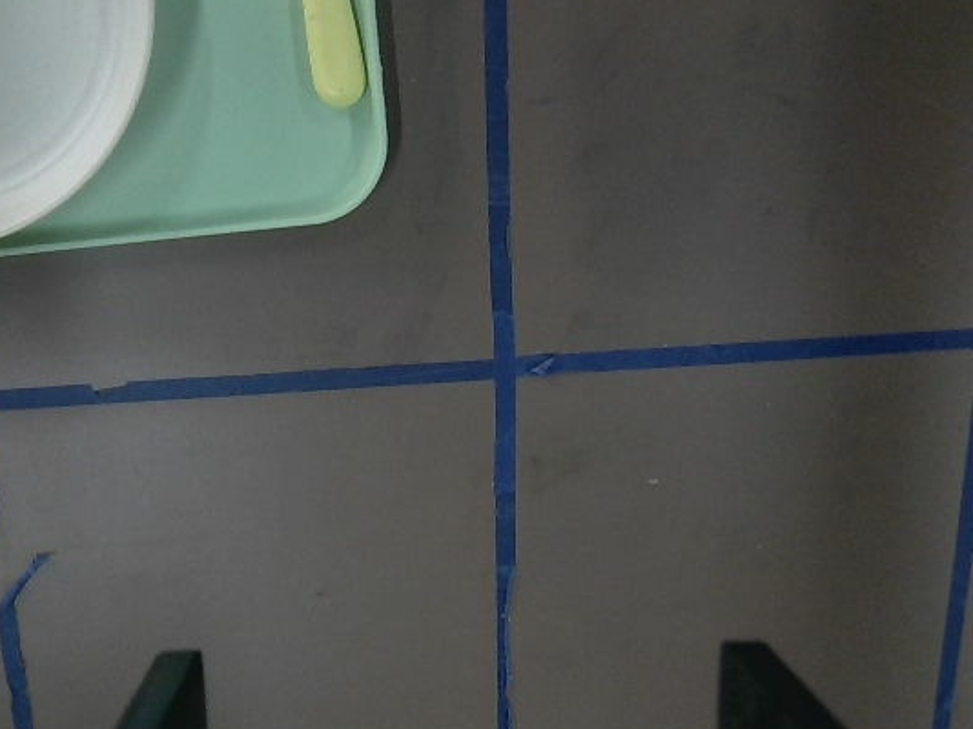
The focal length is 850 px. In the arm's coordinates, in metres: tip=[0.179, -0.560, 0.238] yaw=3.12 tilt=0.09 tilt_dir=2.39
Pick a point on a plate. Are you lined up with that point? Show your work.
Plate: at (22, 17)
Where the gripper would land: (390, 404)
Offset right in the image ≈ -0.146 m
Offset up in the image ≈ 0.171 m
Image right, in the arm's axes = (cos(yaw), sin(yaw)) = (cos(3.12), sin(3.12)) = (-1.000, 0.022)
Image up, in the arm's axes = (-sin(yaw), cos(yaw)) = (-0.022, -1.000)
Move = offset right × image right + offset up × image up = -0.146 × (-1.000, 0.022) + 0.171 × (-0.022, -1.000) = (0.142, -0.174) m
New position = tip + move = (0.179, -0.560) + (0.142, -0.174) = (0.321, -0.734) m
Distance to move = √(0.142² + (-0.174)²) = 0.225 m
Lined up (within 0.02 m)? 0.225 ≥ 0.02, so no
